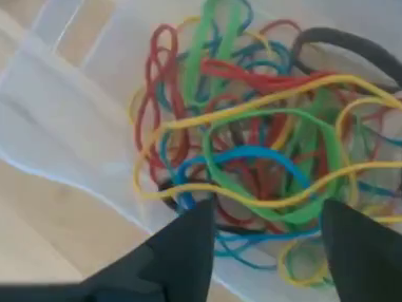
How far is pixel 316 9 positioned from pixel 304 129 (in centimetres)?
7.6

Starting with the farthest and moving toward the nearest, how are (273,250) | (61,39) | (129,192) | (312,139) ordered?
1. (61,39)
2. (129,192)
3. (273,250)
4. (312,139)

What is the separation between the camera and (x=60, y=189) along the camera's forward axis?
21.7cm

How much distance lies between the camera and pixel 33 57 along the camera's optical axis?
0.235 m

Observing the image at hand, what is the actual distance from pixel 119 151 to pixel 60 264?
76 mm

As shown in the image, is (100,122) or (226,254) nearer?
(226,254)

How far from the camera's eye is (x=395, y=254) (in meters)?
0.068

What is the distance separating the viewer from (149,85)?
20.7 centimetres

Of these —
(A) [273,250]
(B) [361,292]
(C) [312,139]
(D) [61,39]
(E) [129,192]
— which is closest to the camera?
(B) [361,292]

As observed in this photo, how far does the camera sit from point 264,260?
0.178 meters

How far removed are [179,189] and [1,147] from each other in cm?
13.3

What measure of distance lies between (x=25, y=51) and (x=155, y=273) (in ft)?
0.729

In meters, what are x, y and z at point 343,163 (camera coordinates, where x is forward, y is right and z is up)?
(0.153, 0.066, -0.006)

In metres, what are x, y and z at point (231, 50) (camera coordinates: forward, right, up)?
(0.190, 0.017, 0.056)

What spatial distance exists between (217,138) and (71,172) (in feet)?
0.329

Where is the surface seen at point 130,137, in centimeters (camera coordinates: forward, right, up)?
(20.8, -4.1, 0.8)

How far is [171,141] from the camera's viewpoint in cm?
18.6

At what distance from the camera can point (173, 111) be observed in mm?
193

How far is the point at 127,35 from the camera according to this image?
0.218 meters

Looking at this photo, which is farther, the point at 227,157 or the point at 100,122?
the point at 100,122

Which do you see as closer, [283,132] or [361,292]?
[361,292]

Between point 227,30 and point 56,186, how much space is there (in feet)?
0.457

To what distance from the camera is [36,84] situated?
231 millimetres
